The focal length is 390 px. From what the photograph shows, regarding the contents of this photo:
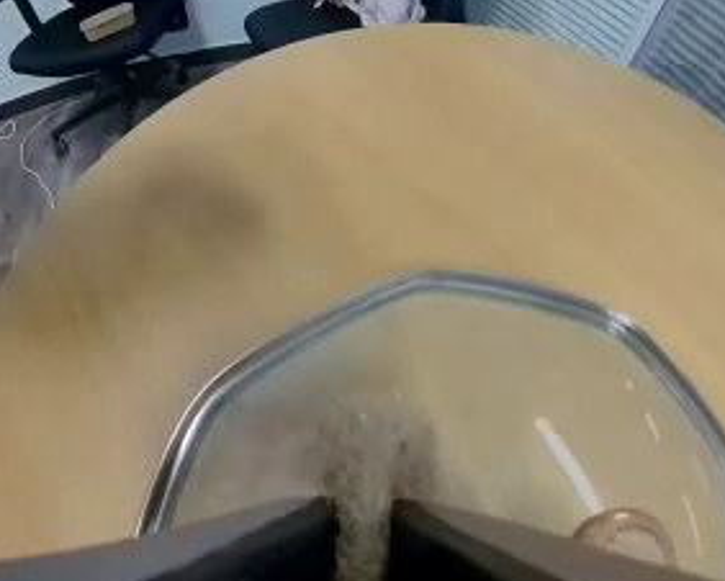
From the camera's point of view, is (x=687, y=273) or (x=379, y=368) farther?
(x=687, y=273)

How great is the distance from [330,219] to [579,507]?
0.197 m

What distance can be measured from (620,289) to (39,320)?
337 millimetres

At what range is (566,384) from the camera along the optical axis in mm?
180

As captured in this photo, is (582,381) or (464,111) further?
(464,111)

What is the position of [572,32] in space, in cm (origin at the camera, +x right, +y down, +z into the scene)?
(52.3, -66.1, 81.4)

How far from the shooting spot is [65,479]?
131 millimetres

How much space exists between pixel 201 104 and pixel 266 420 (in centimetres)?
24.6

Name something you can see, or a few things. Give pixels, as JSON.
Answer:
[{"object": "glass pot lid", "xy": [574, 402]}]

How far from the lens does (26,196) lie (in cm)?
116.5

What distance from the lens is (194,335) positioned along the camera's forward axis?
0.174 m

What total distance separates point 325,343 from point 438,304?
61 mm

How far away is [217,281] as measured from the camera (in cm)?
19.2

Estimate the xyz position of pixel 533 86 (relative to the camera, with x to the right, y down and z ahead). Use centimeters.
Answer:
(17.5, -21.3, 35.8)

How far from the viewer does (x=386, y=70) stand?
329 millimetres

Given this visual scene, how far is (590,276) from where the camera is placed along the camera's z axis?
224 mm

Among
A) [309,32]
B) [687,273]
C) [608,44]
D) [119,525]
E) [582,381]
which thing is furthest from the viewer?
[309,32]

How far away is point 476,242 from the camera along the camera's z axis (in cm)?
22.6
